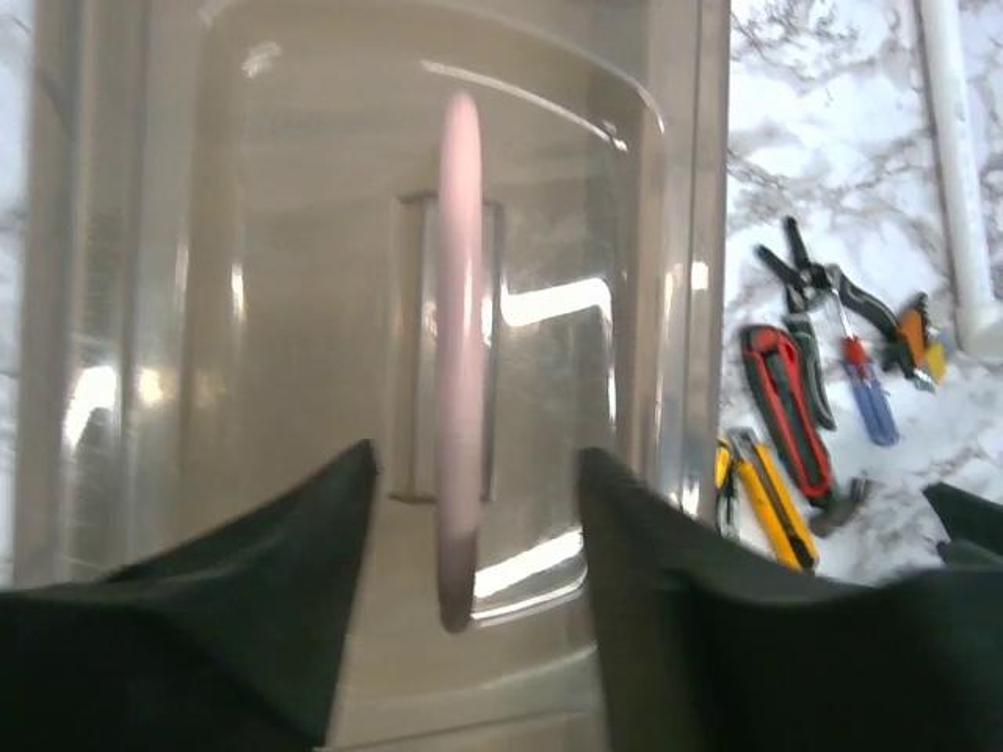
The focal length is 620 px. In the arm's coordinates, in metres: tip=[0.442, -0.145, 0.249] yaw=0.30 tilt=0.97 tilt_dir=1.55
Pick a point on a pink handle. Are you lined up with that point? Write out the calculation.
Pink handle: pixel (461, 274)
Going straight down, the gripper lands at: (335, 425)
Error right in the picture ≈ -0.018 m (measured parallel to the ground, though from here the point appears right of the landing spot)
Error up in the picture ≈ 0.038 m
Picture right, in the arm's axes = (cos(yaw), sin(yaw)) = (cos(0.30), sin(0.30)) = (0.955, 0.296)
Picture up, in the arm's axes = (-sin(yaw), cos(yaw)) = (-0.296, 0.955)
Move = error right × picture right + error up × picture up = -0.018 × (0.955, 0.296) + 0.038 × (-0.296, 0.955) = (-0.028, 0.031) m
New position = tip + move = (0.442, -0.145) + (-0.028, 0.031) = (0.414, -0.114) m
Length of the move = √((-0.028)² + 0.031²) = 0.042 m
Lined up (within 0.02 m)? 0.042 ≥ 0.02, so no
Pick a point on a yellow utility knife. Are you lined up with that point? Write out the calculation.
Yellow utility knife: pixel (789, 536)
Going straight down, the gripper lands at: (335, 425)
Error right in the picture ≈ 0.342 m
Error up in the picture ≈ -0.094 m
Picture right, in the arm's axes = (cos(yaw), sin(yaw)) = (cos(0.30), sin(0.30)) = (0.955, 0.296)
Picture up, in the arm's axes = (-sin(yaw), cos(yaw)) = (-0.296, 0.955)
Move = error right × picture right + error up × picture up = 0.342 × (0.955, 0.296) + (-0.094) × (-0.296, 0.955) = (0.354, 0.011) m
New position = tip + move = (0.442, -0.145) + (0.354, 0.011) = (0.796, -0.134) m
Length of the move = √(0.354² + 0.011²) = 0.354 m
Lined up (within 0.02 m)? 0.354 ≥ 0.02, so no
